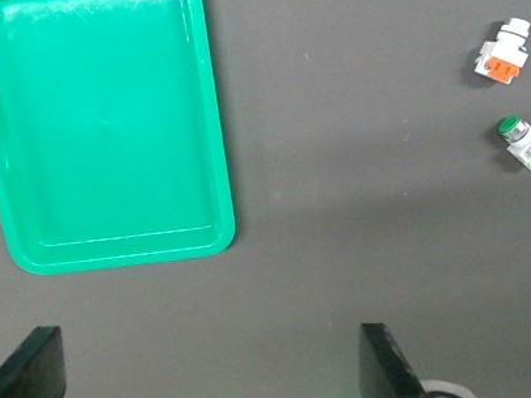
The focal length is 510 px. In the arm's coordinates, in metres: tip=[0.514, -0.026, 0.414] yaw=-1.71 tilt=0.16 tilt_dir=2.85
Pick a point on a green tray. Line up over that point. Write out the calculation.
Green tray: pixel (91, 109)
Where the gripper would land: (244, 131)
Gap right in the picture ≈ -0.170 m
Gap up in the picture ≈ 0.029 m
Picture right, in the arm's axes = (cos(yaw), sin(yaw)) = (cos(-1.71), sin(-1.71)) = (-0.139, -0.990)
Picture up, in the arm's axes = (-sin(yaw), cos(yaw)) = (0.990, -0.139)
Move = gap right · picture right + gap up · picture up = -0.170 · (-0.139, -0.990) + 0.029 · (0.990, -0.139) = (0.052, 0.164) m
New position = tip + move = (0.514, -0.026) + (0.052, 0.164) = (0.566, 0.138) m
Length of the move = √(0.052² + 0.164²) = 0.172 m
Already lined up (within 0.02 m)? 0.172 ≥ 0.02, so no
